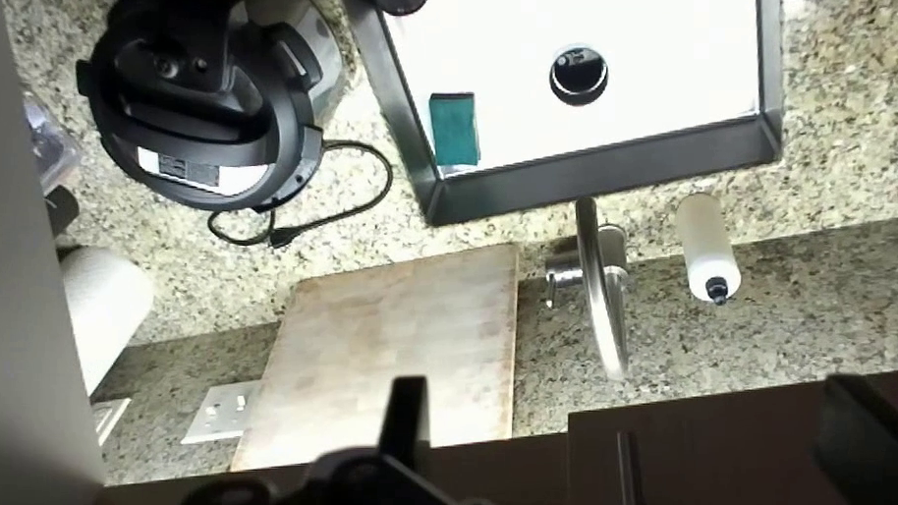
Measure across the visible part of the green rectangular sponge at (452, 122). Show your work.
Physical size ≈ 11.4 cm
Opposite edges: (450, 94), (457, 165)
Size in pixels = √((457 - 450)² + (165 - 94)²) = 71 px
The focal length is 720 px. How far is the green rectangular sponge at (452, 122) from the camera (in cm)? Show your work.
Distance from the camera = focal length × physical size / size in pixels = 720 × 11.4 / 71 = 115.6 cm
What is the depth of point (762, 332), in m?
0.932
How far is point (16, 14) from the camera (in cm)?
94.4
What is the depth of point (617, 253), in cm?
104.1
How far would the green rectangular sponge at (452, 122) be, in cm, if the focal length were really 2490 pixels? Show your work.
Distance from the camera = focal length × physical size / size in pixels = 2490 × 11.4 / 71 = 399.8 cm
